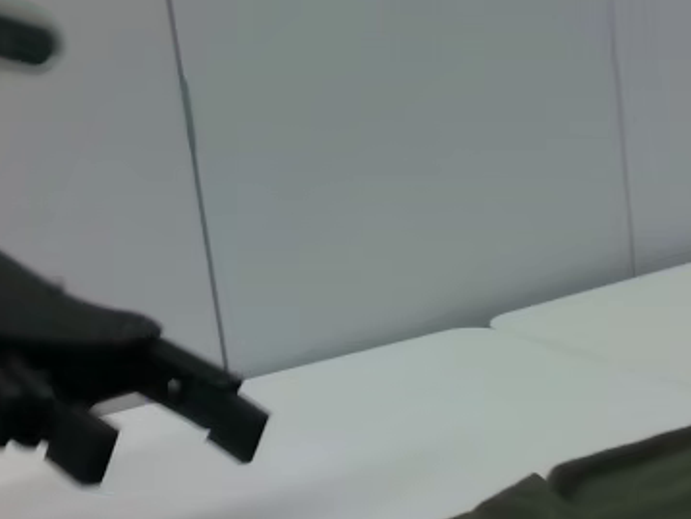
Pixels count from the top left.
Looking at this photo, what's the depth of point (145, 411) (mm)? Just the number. 827
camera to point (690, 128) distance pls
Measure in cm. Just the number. 104.9
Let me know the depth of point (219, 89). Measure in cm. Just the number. 85.8
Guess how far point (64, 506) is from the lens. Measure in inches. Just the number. 26.3
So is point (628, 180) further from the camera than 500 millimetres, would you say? Yes.
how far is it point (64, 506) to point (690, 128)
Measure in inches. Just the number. 25.8
